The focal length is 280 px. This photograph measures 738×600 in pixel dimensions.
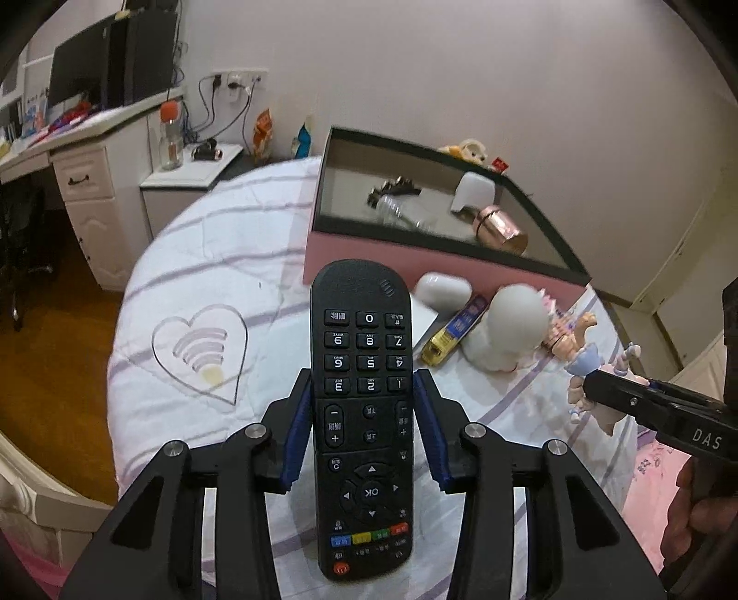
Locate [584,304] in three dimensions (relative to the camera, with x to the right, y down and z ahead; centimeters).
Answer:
(29.4, 0.1, 29.4)

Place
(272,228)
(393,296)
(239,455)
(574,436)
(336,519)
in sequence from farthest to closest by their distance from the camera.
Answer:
(272,228)
(574,436)
(393,296)
(336,519)
(239,455)

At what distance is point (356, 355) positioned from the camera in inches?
4.35

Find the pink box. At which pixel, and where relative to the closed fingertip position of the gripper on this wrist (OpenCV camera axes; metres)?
(415, 259), offset (0.038, -0.066, 0.065)

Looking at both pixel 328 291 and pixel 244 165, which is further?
pixel 244 165

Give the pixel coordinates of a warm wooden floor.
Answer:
(60,296)

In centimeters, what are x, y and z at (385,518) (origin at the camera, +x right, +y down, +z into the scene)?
(0.9, 8.6, 9.1)

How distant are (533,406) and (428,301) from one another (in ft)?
0.387

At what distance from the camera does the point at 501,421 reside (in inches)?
6.51

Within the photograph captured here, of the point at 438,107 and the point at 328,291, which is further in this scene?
the point at 438,107

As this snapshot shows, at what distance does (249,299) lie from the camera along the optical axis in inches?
7.17

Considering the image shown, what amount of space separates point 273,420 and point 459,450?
0.058 m

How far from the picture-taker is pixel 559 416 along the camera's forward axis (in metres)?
0.175

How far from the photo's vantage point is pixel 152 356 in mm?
136

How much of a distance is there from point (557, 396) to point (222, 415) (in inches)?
9.66

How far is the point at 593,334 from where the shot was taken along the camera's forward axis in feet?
0.846

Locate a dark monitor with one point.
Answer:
[79, 79]

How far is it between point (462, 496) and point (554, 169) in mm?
1566

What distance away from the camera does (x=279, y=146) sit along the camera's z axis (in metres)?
1.036

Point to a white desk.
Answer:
(88, 153)

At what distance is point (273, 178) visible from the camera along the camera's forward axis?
0.301 meters
